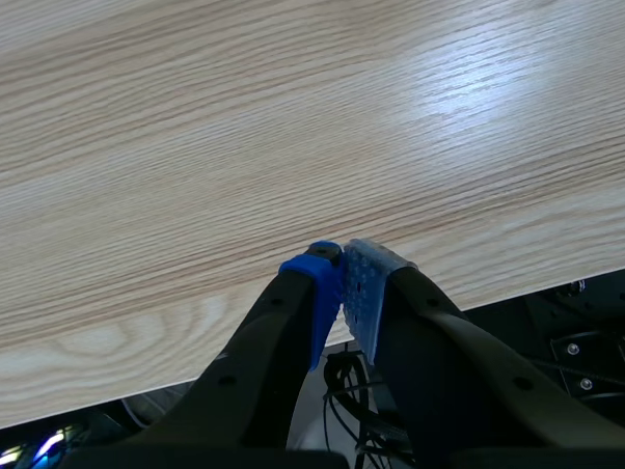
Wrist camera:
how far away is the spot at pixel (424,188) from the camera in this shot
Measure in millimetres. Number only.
181
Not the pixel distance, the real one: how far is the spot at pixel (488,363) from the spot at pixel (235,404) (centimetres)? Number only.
4.4
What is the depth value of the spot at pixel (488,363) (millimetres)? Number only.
71
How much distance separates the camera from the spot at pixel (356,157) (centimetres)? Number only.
18.9
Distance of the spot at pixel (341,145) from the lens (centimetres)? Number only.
19.1
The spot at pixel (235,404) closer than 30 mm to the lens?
No
